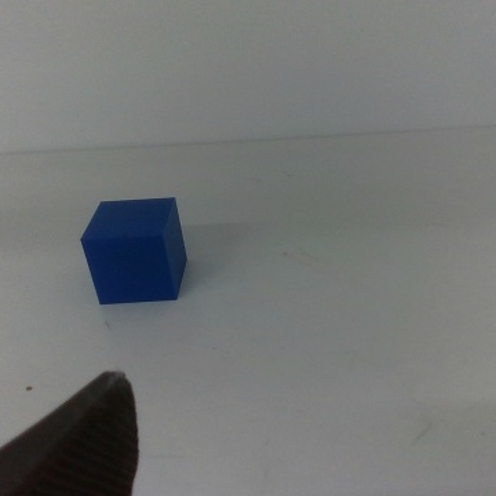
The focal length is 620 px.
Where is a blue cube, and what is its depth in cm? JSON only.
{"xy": [131, 240], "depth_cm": 38.3}
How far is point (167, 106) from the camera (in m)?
0.64
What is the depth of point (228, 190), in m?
0.54
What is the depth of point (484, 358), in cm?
34.9
